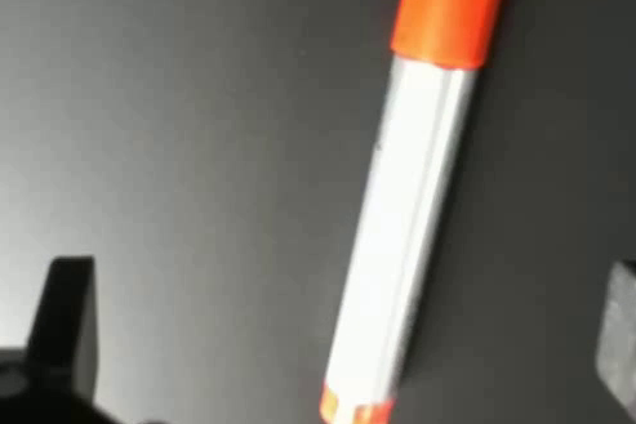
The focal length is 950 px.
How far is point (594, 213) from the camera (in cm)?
21.5
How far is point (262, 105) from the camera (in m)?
0.210
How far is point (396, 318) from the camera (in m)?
0.212
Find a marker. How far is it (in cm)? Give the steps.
Location: (428, 115)
Edge pixels: (383, 110), (465, 128)
Apparent size = sqrt((465 - 383)**2 + (128 - 110)**2) = 84 px
Actual size ~ 1.7 cm
Distance = focal length * actual size / apparent size = 950 * 1.7 / 84 = 19.2 cm
